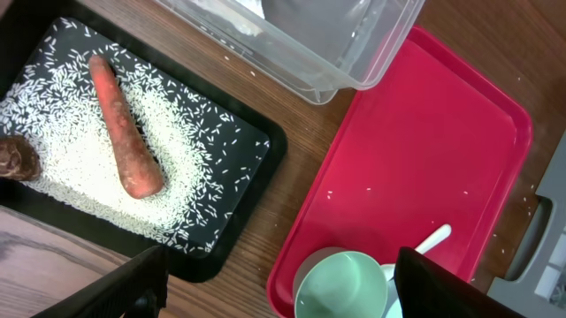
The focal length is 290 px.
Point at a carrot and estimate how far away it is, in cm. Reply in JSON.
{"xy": [138, 168], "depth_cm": 27.1}
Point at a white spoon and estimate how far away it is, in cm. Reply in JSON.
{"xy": [443, 232], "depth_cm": 41.8}
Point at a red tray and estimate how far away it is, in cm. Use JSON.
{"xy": [419, 171], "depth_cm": 40.2}
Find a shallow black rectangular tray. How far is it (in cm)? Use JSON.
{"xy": [28, 18], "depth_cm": 25.5}
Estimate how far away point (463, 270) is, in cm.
43.3
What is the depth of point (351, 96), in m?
0.369
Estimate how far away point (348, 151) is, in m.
0.370
